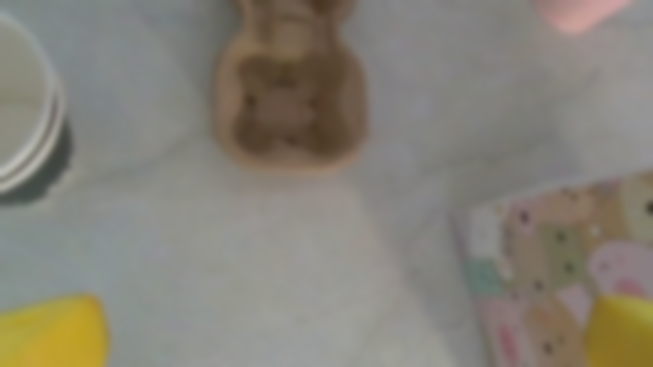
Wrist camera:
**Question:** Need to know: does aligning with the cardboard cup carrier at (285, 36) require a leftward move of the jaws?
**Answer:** yes

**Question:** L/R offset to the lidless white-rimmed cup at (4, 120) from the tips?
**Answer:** 8.2 in to the left

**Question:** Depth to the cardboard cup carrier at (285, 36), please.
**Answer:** 13.0 in

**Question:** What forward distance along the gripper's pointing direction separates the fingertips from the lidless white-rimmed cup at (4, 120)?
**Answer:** 7.9 in

